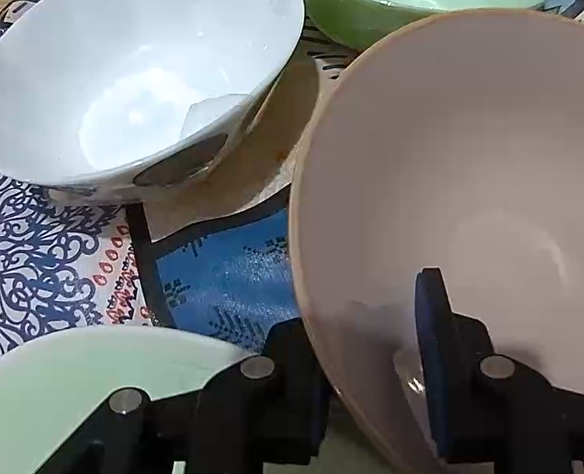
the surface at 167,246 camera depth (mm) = 148
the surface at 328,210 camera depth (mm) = 102
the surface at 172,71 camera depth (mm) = 191
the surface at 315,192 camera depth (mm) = 100
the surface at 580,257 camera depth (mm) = 129
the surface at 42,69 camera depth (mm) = 169
